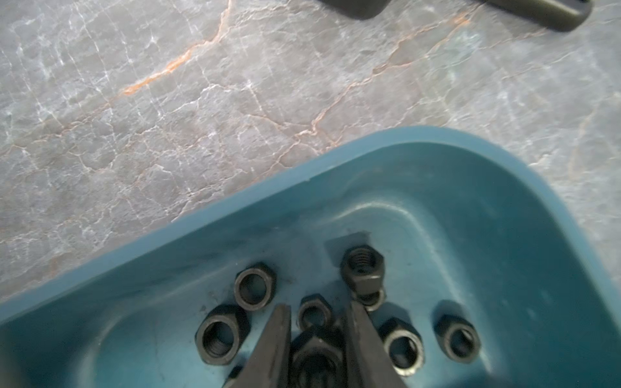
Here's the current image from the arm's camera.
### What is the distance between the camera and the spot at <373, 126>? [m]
0.142 m

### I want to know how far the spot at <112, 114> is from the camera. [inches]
5.9 in

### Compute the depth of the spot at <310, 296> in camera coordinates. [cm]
12.4 cm

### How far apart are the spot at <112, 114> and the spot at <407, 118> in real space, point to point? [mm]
200 mm

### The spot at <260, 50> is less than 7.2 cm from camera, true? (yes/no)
no

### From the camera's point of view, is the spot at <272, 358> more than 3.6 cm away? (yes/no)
yes

